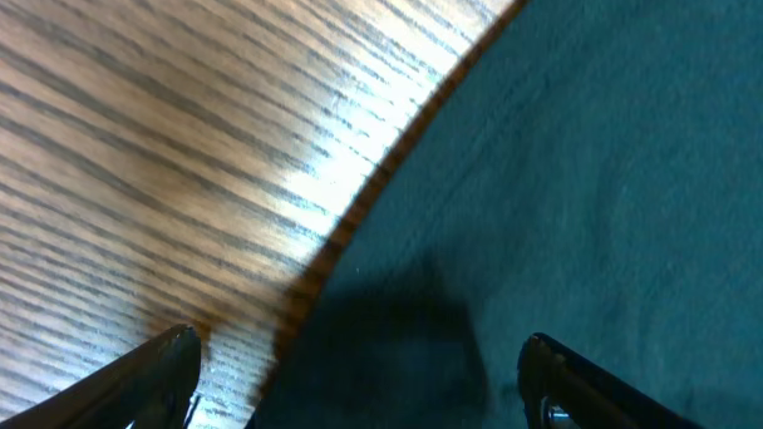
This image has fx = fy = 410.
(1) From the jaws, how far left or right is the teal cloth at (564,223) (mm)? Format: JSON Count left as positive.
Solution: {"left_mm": -59}
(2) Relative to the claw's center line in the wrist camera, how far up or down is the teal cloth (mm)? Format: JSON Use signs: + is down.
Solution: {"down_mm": -16}
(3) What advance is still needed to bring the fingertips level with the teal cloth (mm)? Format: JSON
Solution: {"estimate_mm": 32}
